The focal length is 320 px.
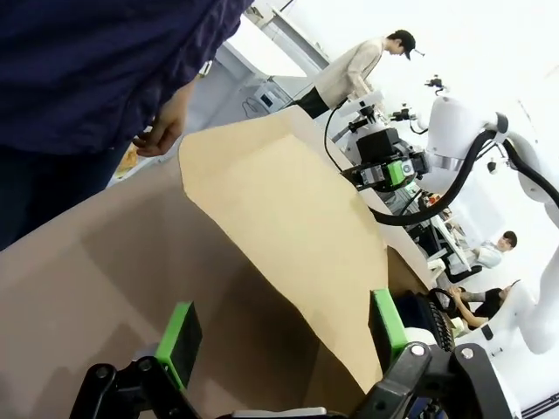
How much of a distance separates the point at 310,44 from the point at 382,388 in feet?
10.52

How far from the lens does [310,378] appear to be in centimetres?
26.4

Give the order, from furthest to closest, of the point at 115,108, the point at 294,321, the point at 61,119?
the point at 294,321 > the point at 115,108 > the point at 61,119

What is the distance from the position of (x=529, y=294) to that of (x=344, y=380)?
2.469 ft

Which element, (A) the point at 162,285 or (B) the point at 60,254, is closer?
(B) the point at 60,254

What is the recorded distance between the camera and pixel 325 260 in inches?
8.10

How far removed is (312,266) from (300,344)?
5.30 inches

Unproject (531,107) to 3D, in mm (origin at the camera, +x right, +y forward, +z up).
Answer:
(3243, 3002, 1375)

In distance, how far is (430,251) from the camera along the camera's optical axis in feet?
8.35

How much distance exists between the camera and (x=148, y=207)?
249 millimetres

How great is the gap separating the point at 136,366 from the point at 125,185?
186 millimetres

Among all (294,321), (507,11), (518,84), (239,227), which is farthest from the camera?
(518,84)

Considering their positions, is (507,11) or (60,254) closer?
(60,254)

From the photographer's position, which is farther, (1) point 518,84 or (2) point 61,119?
(1) point 518,84

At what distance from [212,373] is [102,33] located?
25.7 cm

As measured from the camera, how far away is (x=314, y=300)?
16.5 centimetres

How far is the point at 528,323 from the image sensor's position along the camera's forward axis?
0.62 meters

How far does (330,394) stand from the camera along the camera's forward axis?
0.863 ft

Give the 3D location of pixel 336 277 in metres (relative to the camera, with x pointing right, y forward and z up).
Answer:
(0.037, 0.206, -0.042)

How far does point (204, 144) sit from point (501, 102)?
4.34 m

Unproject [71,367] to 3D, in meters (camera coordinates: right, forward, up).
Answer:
(-0.116, 0.134, -0.085)

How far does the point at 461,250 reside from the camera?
7.658 feet

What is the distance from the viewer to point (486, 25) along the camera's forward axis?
2754mm
